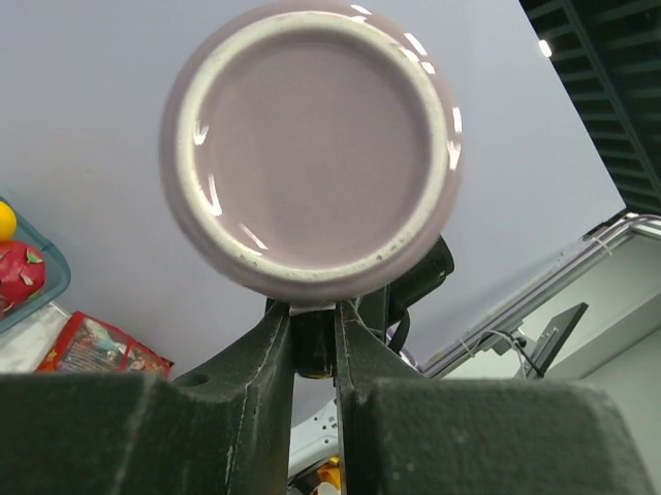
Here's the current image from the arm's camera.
(1) Give the depth of the point at <238, 438> relative to the camera. I need it in inches. Roughly is fine.
Solution: About 2 in
(2) Estimate depth: the point at <543, 268>. I need it in inches. Roughly is fine.
Solution: About 32 in
(3) Tell me the distance from the viewpoint to the point at <83, 306>. I need it in inches. Roughly is fine.
Solution: About 30 in
(4) hey which is further back, the point at <489, 78> or the point at <633, 340>
Solution: The point at <633, 340>
(5) How much distance separates the camera from the point at <628, 72> in inches? Roughly is fine.
Solution: About 84 in
(6) What's the straight distance from the point at <489, 78> over to the point at <633, 340> in inches? Roughly is fine.
Solution: About 115 in
(7) Taking depth into account, what's the distance between the point at <279, 371> and the point at <628, 72> in inches? Roughly is fine.
Solution: About 109 in
